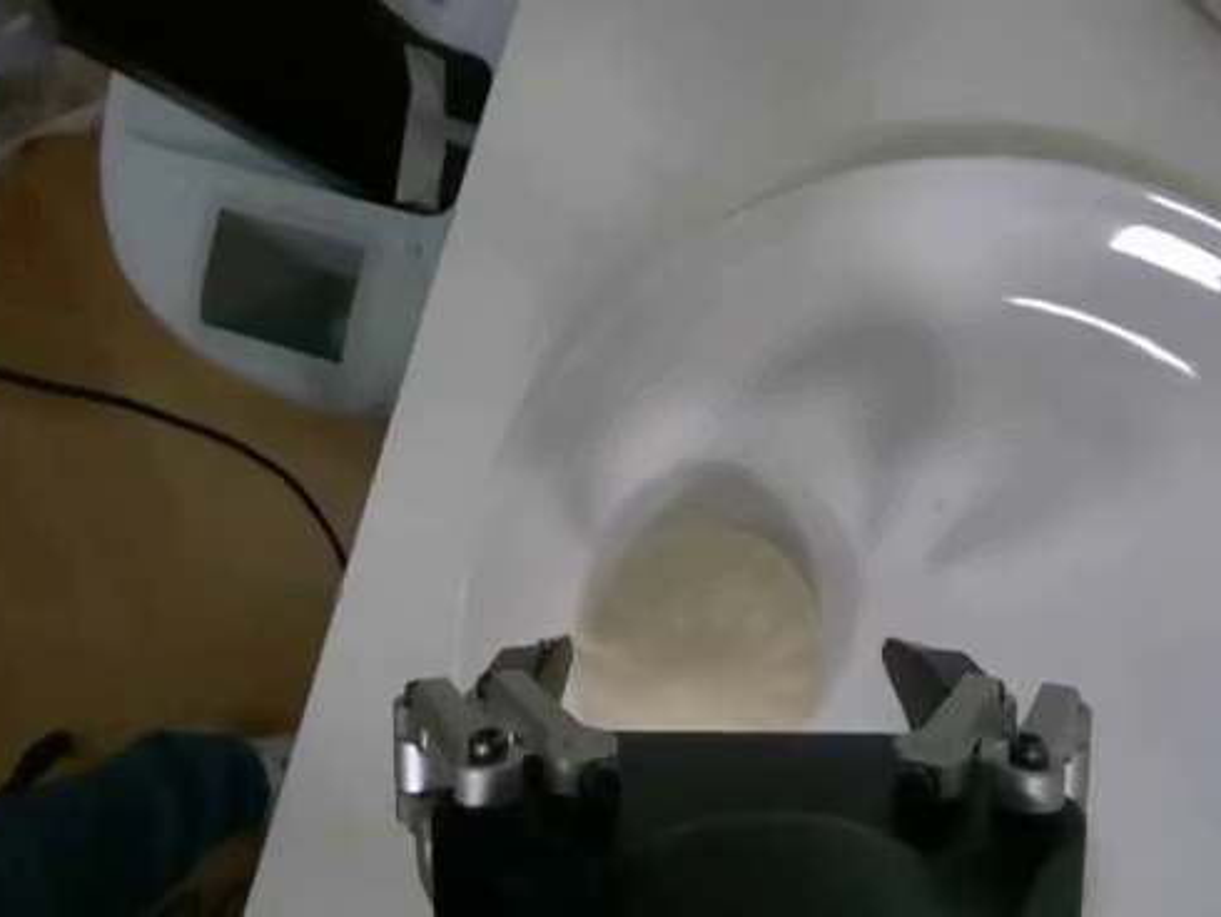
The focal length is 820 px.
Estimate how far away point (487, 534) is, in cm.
25.8
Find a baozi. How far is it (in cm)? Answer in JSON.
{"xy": [706, 621], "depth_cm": 23.5}
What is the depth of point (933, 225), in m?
0.256
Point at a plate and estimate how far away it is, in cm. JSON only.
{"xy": [1082, 499], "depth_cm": 26.5}
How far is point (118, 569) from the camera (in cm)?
107.5
